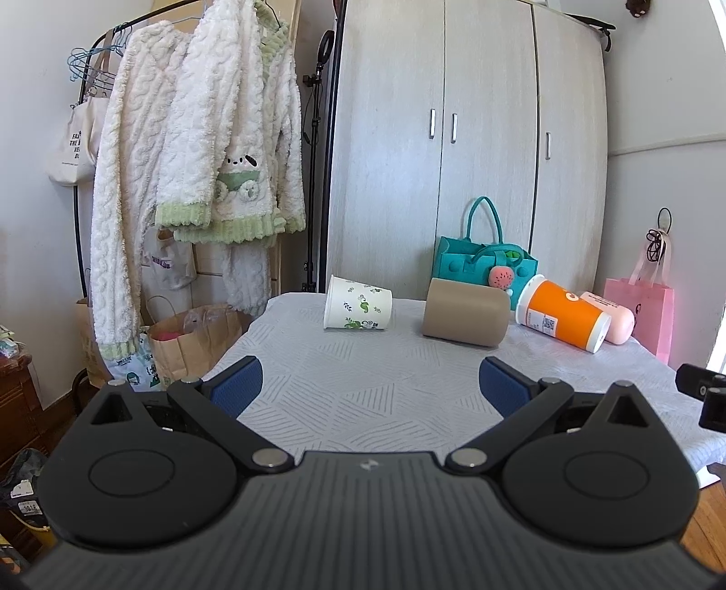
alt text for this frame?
A gripper faces a cloth-covered surface with several items lying on it, with clothes hanging on a rack and a pale wardrobe behind.

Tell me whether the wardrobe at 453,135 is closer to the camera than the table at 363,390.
No.

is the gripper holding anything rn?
no, it's empty

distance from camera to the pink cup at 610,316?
0.382 meters.

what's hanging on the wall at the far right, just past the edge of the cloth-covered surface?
It's a pink bag with handles, hanging from a hook.

